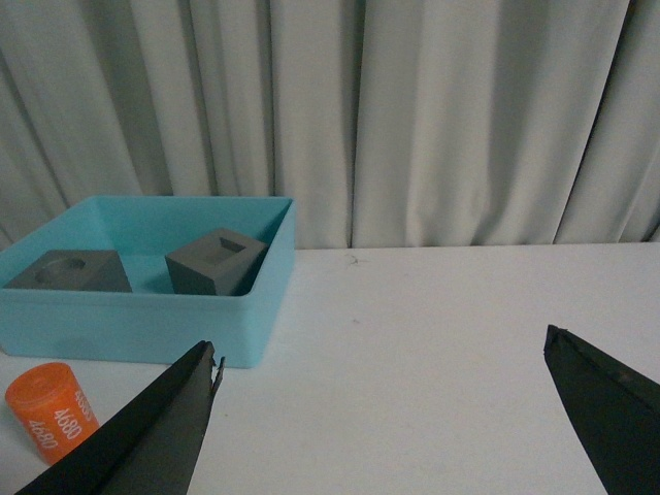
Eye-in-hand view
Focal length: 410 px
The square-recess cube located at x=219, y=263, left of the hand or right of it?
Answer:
left
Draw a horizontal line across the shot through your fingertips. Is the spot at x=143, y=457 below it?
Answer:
yes
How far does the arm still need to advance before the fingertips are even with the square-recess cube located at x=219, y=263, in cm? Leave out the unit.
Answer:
33
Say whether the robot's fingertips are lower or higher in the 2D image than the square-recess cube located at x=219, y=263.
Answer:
lower
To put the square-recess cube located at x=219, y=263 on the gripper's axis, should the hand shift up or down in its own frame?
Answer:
down
